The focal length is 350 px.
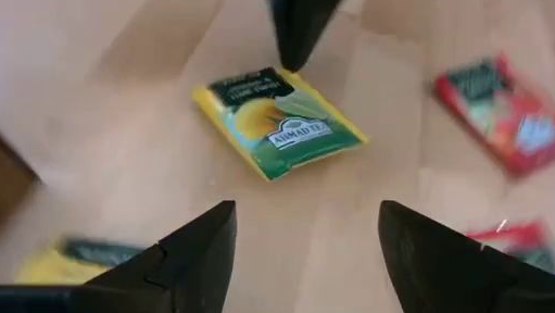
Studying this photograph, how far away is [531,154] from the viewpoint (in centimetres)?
19.0

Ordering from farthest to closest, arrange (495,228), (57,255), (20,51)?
1. (20,51)
2. (495,228)
3. (57,255)

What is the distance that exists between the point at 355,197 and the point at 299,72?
8.6 centimetres

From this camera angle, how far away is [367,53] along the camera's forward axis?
0.230m

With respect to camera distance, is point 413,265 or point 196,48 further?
point 196,48

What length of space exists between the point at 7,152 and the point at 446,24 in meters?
0.274

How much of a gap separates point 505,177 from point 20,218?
23.5 centimetres

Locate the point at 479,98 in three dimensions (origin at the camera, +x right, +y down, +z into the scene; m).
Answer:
(0.122, -0.035, 0.211)

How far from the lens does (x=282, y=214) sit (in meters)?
0.163

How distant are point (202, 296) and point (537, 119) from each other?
0.724ft

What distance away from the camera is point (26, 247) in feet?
0.469

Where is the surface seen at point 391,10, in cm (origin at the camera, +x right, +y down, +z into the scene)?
(8.4, -10.7, 25.8)

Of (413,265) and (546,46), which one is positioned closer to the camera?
(413,265)

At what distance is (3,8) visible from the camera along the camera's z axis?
21.9 cm

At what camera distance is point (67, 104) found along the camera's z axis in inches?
7.25

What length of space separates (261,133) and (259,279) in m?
0.069

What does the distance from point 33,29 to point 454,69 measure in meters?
0.265

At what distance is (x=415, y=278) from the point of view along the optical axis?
0.087 metres

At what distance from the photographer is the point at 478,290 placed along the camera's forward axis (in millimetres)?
65

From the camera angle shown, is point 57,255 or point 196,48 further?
point 196,48

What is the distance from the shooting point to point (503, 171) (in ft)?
0.619

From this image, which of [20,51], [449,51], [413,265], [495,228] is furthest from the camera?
[449,51]

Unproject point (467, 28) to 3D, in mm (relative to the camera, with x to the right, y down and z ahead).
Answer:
(138, -93, 254)
